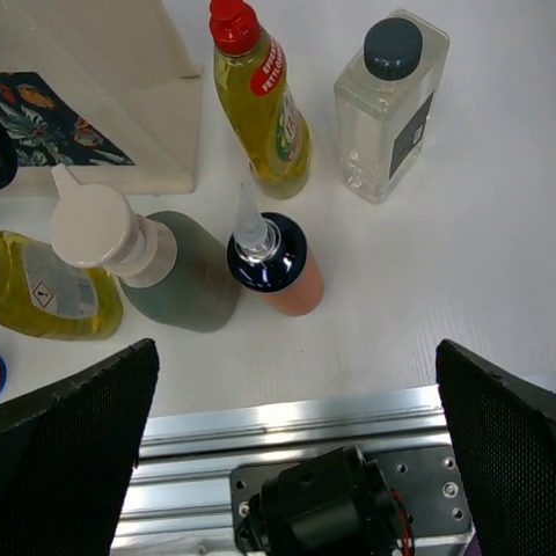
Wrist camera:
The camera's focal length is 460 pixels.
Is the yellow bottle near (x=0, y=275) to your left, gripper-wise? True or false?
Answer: true
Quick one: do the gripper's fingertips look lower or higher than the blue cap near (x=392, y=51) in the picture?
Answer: In the picture, the gripper's fingertips appear lower than the blue cap near (x=392, y=51).
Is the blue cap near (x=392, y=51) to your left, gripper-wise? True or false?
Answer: false
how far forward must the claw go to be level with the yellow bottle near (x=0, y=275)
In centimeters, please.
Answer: About 12.1 centimeters, forward only.
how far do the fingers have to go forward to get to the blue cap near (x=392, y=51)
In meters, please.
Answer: About 0.197 meters along the axis.
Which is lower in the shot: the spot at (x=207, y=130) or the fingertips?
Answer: The fingertips are lower in the shot.
